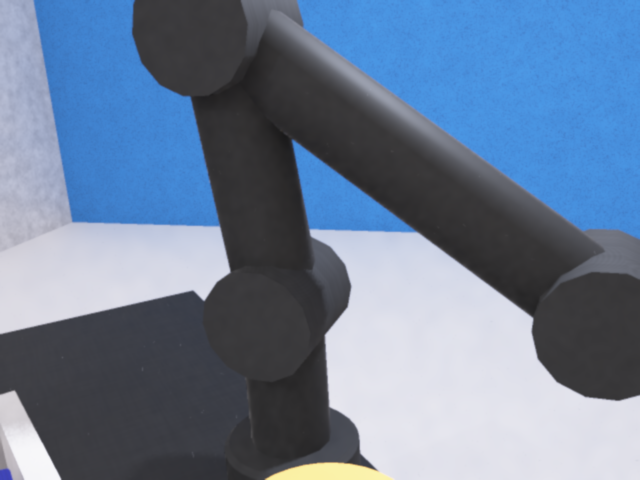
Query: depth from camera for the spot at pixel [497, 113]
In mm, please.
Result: 3169 millimeters.
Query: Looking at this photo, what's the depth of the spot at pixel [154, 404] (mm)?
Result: 605 millimeters.
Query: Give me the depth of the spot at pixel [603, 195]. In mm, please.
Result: 3132 millimeters.
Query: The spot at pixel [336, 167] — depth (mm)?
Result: 393 millimeters.
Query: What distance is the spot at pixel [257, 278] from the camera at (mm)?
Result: 405 millimeters.
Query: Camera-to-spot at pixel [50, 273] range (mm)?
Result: 3180 millimeters.
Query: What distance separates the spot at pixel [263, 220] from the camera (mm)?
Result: 410 millimeters.
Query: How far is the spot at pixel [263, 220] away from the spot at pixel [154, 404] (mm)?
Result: 281 millimeters.
